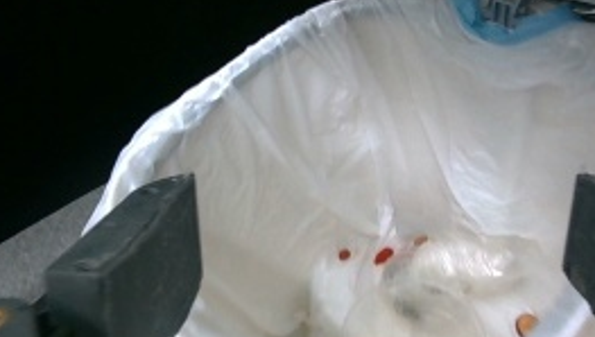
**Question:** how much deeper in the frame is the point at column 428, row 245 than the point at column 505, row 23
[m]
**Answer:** 0.138

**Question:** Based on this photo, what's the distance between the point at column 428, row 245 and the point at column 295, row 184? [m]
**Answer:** 0.116

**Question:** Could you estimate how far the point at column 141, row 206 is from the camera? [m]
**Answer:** 0.084

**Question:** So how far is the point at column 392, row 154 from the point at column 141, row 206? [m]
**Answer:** 0.259

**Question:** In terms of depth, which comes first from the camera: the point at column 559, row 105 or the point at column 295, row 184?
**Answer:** point at column 559, row 105

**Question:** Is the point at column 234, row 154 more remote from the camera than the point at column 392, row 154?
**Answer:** no

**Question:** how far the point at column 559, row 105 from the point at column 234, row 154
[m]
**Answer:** 0.160

